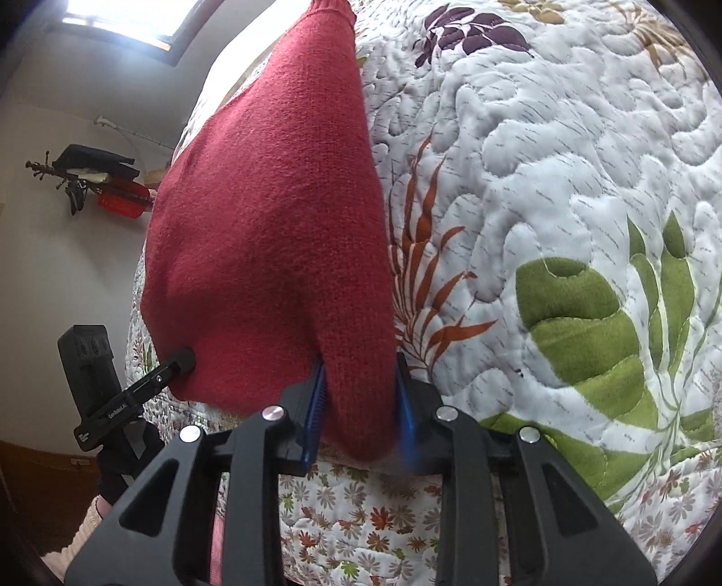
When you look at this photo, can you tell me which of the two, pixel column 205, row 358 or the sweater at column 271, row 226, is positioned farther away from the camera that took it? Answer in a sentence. Pixel column 205, row 358 is the farther one.
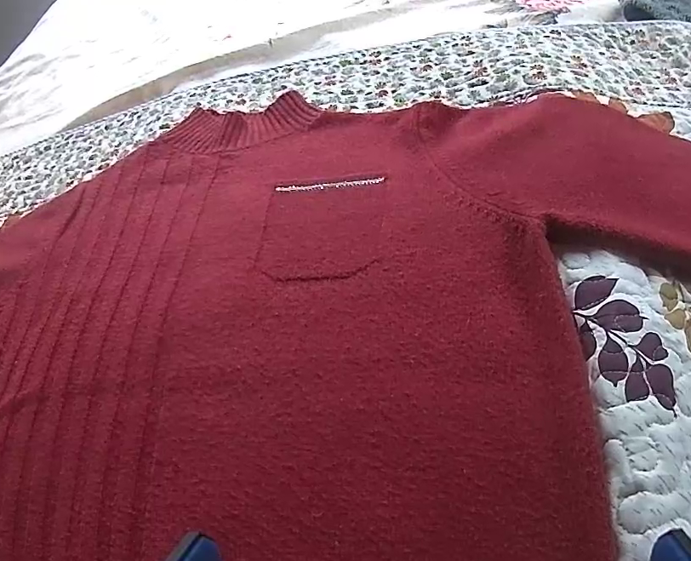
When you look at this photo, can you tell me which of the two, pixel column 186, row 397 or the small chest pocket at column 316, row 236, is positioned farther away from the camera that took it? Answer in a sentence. The small chest pocket at column 316, row 236 is the farther one.
